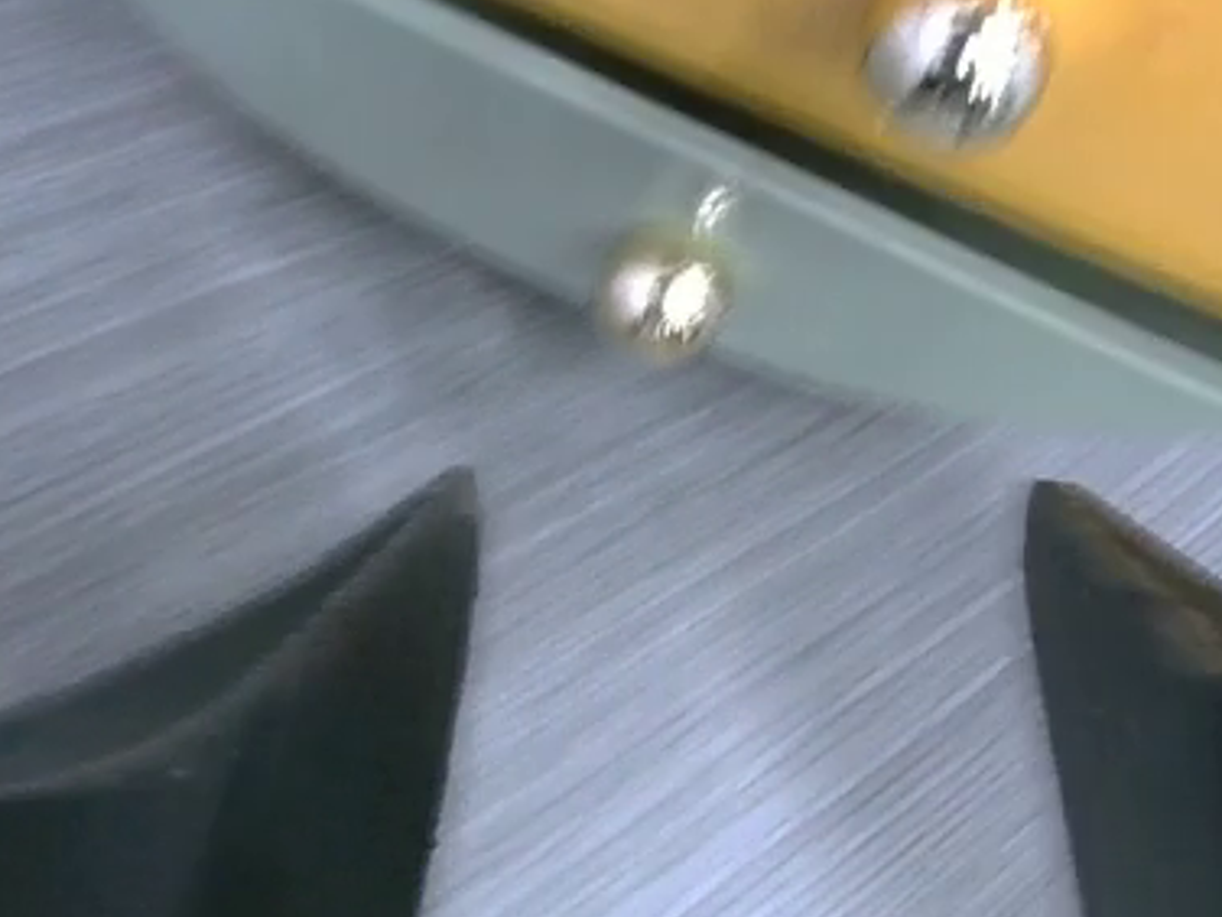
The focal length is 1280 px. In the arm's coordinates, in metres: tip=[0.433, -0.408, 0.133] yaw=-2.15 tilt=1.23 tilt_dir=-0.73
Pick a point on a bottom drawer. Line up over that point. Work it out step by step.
Bottom drawer: at (401, 118)
Spot straight below the gripper: (539, 614)
Error right in the picture ≈ -0.041 m
Error up in the picture ≈ 0.068 m
Picture right, in the arm's axes = (cos(yaw), sin(yaw)) = (cos(-2.15), sin(-2.15)) = (-0.547, -0.837)
Picture up, in the arm's axes = (-sin(yaw), cos(yaw)) = (0.837, -0.547)
Move = error right × picture right + error up × picture up = -0.041 × (-0.547, -0.837) + 0.068 × (0.837, -0.547) = (0.079, -0.003) m
Target = tip + move = (0.433, -0.408) + (0.079, -0.003) = (0.512, -0.411) m
Distance to move = √(0.079² + (-0.003)²) = 0.079 m
Lined up before the move (within 0.02 m)? 0.079 ≥ 0.02, so no
